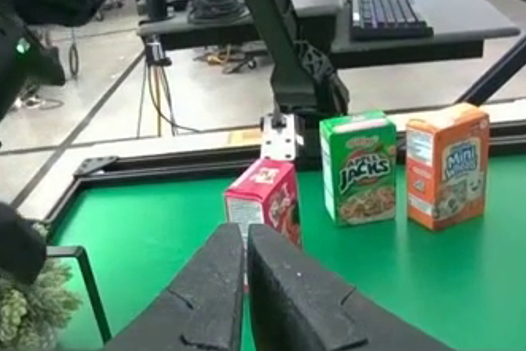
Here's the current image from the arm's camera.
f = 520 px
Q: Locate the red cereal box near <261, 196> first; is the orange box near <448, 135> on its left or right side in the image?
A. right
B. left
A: A. right
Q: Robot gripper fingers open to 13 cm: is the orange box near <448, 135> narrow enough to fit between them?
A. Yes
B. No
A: A. Yes
